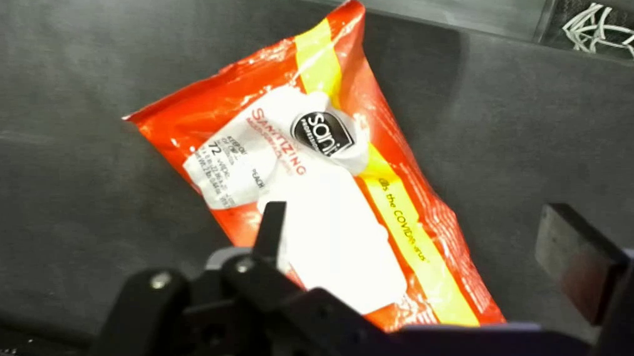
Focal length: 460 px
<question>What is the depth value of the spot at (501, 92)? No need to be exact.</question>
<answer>30 cm.</answer>
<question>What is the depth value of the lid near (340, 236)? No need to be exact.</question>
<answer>Around 30 cm.</answer>
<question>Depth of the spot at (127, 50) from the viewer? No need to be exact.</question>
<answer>Roughly 31 cm from the viewpoint.</answer>
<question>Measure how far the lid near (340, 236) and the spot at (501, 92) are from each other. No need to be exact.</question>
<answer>It comes to 14 cm.</answer>
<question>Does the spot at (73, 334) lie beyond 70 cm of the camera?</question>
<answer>no</answer>
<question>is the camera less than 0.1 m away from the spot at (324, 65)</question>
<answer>no</answer>
